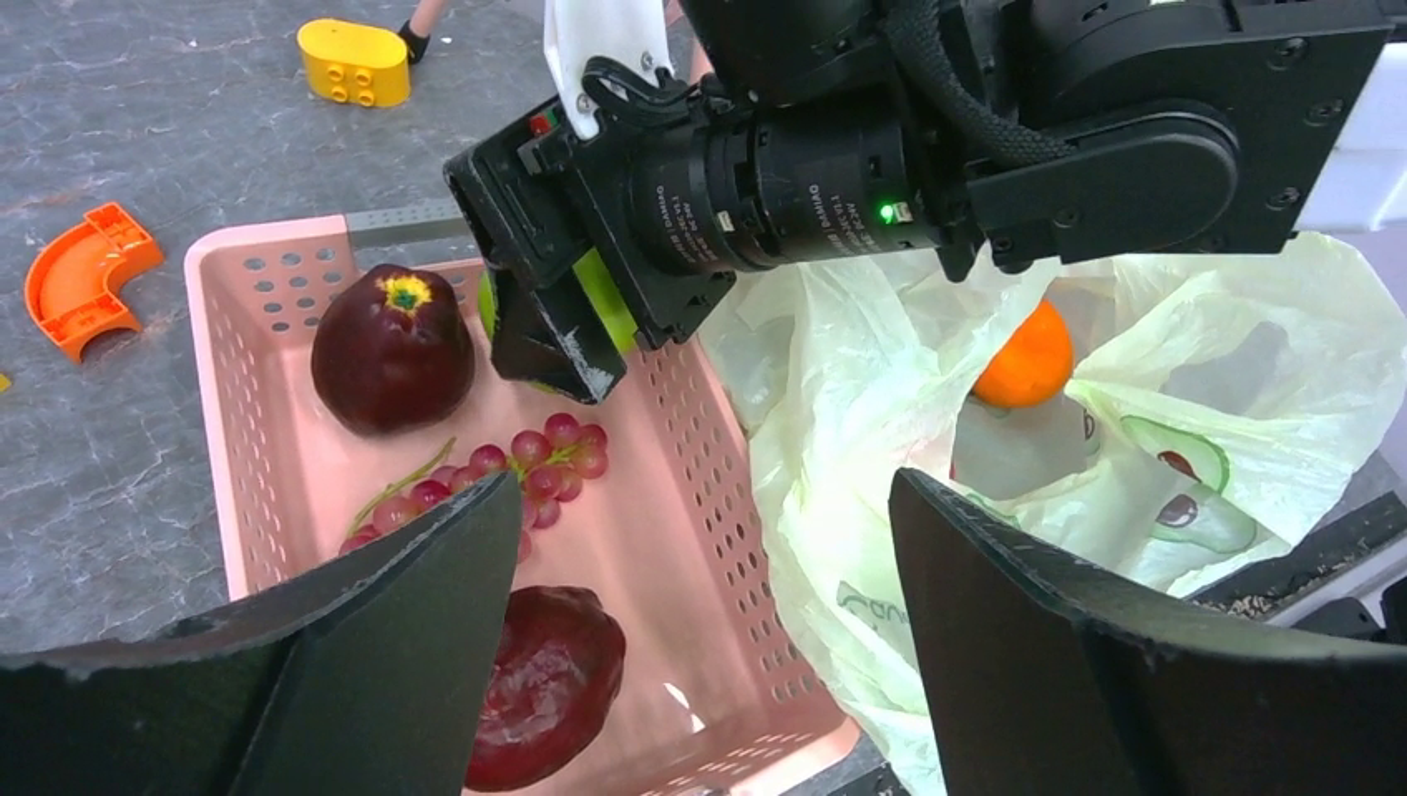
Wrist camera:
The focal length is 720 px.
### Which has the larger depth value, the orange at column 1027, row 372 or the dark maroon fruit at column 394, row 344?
orange

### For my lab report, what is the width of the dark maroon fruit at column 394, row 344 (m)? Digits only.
0.074

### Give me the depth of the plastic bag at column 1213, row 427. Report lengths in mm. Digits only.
339

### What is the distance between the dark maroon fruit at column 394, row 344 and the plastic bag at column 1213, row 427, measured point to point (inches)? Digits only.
15.1

